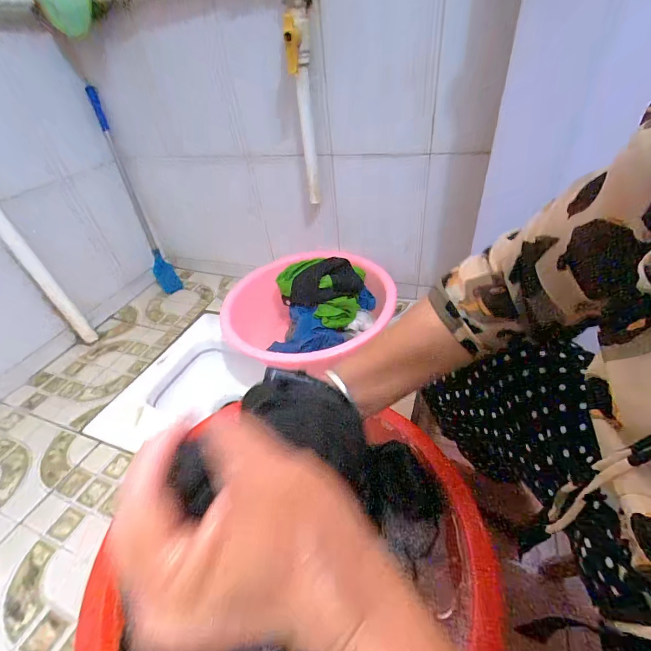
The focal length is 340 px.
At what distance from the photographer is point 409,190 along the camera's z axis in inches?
31.19

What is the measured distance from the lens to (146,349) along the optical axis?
0.856 metres

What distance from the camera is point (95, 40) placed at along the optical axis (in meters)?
0.705

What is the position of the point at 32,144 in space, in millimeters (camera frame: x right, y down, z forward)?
(-696, -431, 797)

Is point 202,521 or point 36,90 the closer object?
point 202,521

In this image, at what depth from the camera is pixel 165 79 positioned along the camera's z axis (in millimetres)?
731

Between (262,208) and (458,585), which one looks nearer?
(458,585)

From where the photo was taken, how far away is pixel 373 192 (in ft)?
2.722

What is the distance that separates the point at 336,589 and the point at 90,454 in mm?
679

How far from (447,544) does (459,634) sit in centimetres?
7.7

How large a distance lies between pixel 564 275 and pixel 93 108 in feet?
3.344

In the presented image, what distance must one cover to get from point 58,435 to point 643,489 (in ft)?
2.775

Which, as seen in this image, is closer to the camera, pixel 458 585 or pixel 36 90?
pixel 458 585

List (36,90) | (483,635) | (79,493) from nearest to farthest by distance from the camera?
(483,635) < (79,493) < (36,90)

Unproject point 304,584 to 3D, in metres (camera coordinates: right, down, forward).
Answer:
(-0.007, 0.086, 0.112)

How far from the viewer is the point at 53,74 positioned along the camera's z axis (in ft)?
2.391

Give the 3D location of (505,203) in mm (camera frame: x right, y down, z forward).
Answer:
(315, -214, 587)

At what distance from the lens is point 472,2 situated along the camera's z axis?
0.366m

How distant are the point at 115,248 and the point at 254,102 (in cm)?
63.3

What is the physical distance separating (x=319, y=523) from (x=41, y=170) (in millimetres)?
1089

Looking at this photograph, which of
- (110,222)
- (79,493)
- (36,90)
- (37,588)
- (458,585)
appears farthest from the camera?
(110,222)

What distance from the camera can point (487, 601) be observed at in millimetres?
322

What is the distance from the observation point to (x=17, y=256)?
2.330 feet
